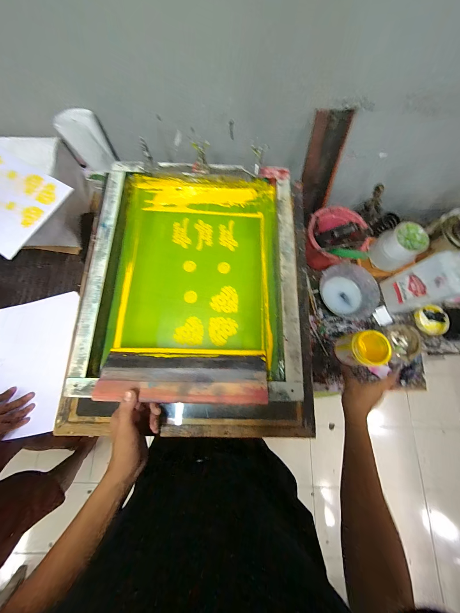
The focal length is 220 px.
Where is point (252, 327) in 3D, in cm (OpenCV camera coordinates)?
(4.5, 4.4, 45.2)

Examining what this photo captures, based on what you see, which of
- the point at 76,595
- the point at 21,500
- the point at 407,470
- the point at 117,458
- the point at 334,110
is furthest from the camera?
the point at 407,470

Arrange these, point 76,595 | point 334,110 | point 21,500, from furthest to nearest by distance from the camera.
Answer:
point 21,500 → point 334,110 → point 76,595

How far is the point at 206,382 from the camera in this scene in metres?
0.36

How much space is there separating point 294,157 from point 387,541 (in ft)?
2.77

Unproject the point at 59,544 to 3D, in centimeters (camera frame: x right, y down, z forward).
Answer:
(-22.4, 31.4, 29.0)

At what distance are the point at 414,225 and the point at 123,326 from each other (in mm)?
730

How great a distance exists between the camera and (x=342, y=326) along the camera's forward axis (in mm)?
630

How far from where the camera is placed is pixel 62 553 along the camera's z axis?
0.28 metres

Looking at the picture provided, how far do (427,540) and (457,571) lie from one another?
241 millimetres

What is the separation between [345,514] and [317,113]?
0.79 metres

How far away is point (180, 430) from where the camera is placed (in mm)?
424

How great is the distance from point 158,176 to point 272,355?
480 millimetres

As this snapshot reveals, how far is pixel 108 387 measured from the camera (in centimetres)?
35.4

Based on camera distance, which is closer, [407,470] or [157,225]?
[157,225]

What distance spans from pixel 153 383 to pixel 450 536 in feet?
6.19

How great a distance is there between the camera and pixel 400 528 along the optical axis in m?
1.14

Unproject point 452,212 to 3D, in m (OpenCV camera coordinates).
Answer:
(0.633, -0.268, 0.627)

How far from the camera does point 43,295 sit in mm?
659

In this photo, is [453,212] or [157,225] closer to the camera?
[157,225]

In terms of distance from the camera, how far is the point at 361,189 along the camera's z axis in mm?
729

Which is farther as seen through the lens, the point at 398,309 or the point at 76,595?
the point at 398,309

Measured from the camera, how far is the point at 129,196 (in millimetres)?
526
